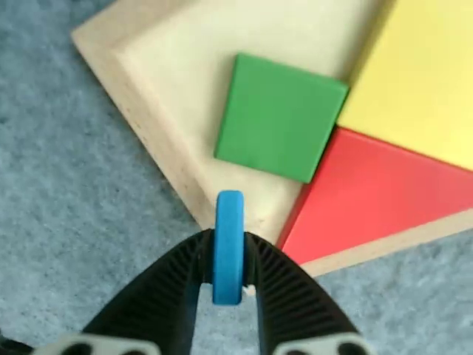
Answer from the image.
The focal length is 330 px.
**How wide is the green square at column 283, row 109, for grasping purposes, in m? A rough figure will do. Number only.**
0.03

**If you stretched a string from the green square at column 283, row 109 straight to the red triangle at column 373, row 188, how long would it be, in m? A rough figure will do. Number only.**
0.04

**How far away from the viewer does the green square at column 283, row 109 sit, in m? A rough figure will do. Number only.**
0.10

